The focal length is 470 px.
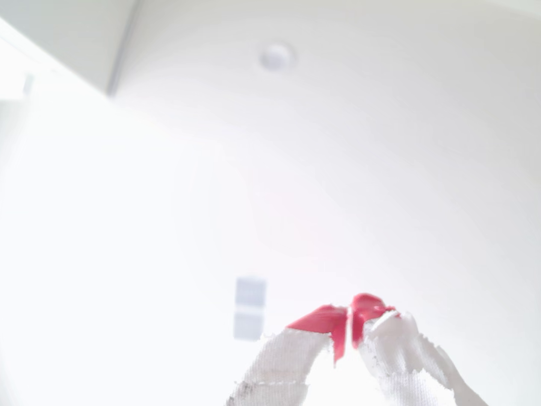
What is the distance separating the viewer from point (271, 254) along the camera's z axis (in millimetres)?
529

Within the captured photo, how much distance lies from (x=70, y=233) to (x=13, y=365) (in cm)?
24.1

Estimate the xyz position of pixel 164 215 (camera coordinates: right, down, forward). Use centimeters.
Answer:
(-12.6, 1.4, 53.8)

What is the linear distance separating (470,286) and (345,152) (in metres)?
0.224

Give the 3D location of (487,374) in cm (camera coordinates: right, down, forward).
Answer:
(27.5, 22.3, 50.8)

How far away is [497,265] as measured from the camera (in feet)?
1.694

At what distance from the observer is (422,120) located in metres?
0.534

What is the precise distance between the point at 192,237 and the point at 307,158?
162 millimetres

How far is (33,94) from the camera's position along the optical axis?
1.839 feet

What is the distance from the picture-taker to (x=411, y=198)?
1.728 feet

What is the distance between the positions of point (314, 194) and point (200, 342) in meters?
0.222

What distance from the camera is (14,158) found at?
0.554 m

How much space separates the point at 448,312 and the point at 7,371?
636 mm

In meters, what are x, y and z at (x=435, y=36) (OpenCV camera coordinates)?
(0.213, -0.223, 0.544)

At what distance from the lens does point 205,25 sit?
1.828 ft

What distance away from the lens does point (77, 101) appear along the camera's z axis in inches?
21.86

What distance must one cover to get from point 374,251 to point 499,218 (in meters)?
0.168

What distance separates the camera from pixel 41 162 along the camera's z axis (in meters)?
0.551
